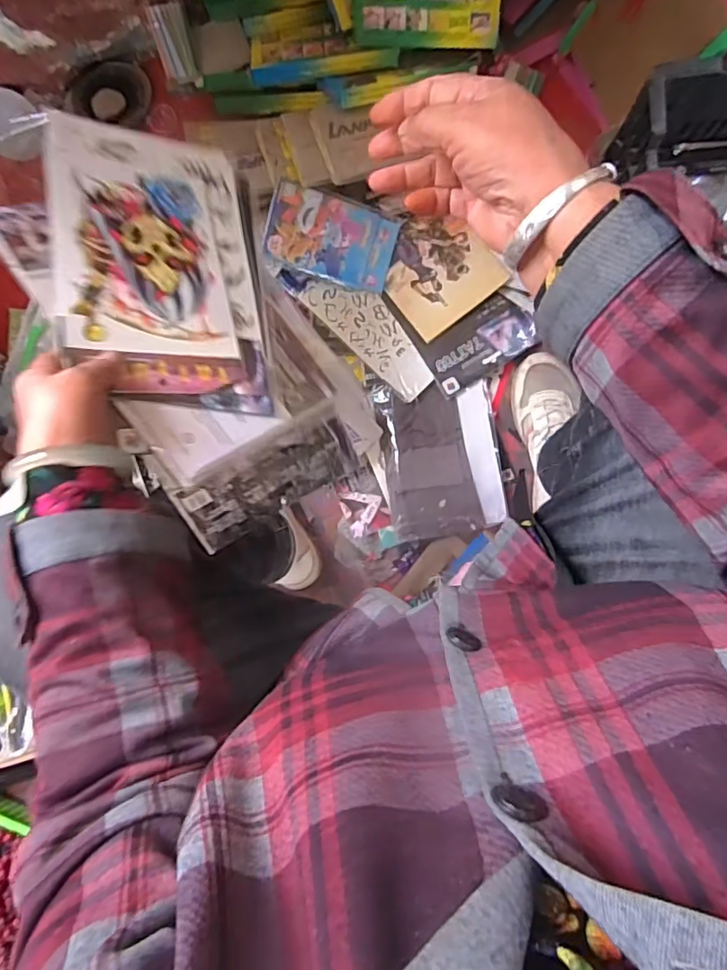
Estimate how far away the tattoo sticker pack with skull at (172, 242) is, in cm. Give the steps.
Opposite edges: (50, 113), (271, 408)
Actual span ~ 31.7 cm
Span in pixels = sqrt((271 - 50)**2 + (408 - 113)**2) = 369 px
Focal length ~ 560 px
Depth = focal length * actual span / span in pixels = 560 * 31.7 / 369 = 48.1 cm
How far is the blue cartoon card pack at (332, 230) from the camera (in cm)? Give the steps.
Opposite edges: (266, 219), (393, 256)
Actual span ~ 17.5 cm
Span in pixels = sqrt((393 - 266)**2 + (256 - 219)**2) = 132 px
Depth = focal length * actual span / span in pixels = 560 * 17.5 / 132 = 74.2 cm
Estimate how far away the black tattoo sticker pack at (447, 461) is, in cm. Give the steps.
Opposite edges: (435, 384), (435, 539)
Actual span ~ 21.0 cm
Span in pixels = 539 - 384 = 155 px
Depth = focal length * actual span / span in pixels = 560 * 21.0 / 155 = 75.9 cm
